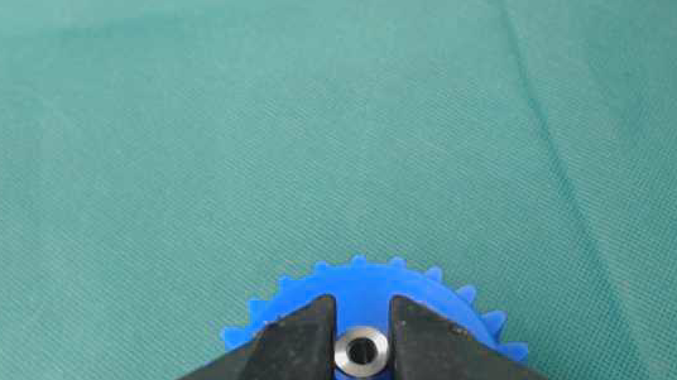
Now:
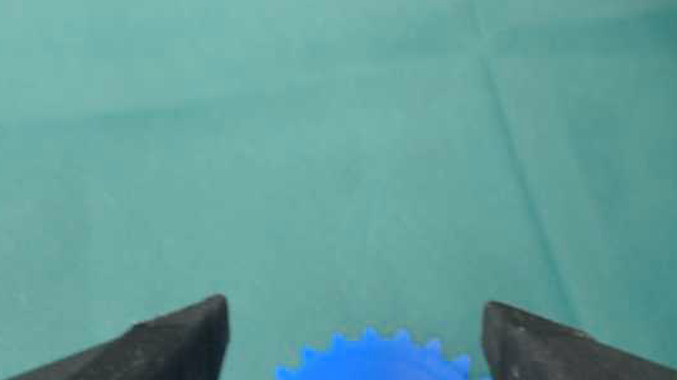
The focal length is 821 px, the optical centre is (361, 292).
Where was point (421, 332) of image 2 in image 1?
[417, 266]
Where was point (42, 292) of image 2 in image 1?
out of view
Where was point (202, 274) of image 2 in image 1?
[170, 202]
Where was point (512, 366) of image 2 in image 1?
on the gripper
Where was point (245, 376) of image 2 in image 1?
[217, 314]
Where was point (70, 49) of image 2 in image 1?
out of view
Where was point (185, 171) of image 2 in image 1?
[152, 89]
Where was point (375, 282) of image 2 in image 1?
[366, 210]
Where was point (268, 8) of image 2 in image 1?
out of view
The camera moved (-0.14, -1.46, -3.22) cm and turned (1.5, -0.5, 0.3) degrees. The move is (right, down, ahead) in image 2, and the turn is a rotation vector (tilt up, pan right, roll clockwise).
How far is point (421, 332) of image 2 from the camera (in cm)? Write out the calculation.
Same point in image 1: (417, 266)
Lens distortion: small
Corrected for the turn = (417, 266) rotated by (-1.5, 0.5, -0.3) degrees = (424, 287)
Disparity in y = 287 - 332 = -45 px
Pixels from centre = 287 - 292 = -5 px
Depth = (focal length * move down - pixels from centre * move ahead) / disparity = (821 * (-1.46) - (-5) * (-3.22)) / (-45) = (-1198.66 - 16.1) / (-45) = -1214.76 / (-45) = 27.0 cm
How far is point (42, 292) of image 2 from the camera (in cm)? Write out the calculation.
Same point in image 1: out of view, so can't triangulate
Depth: about 28.2 cm
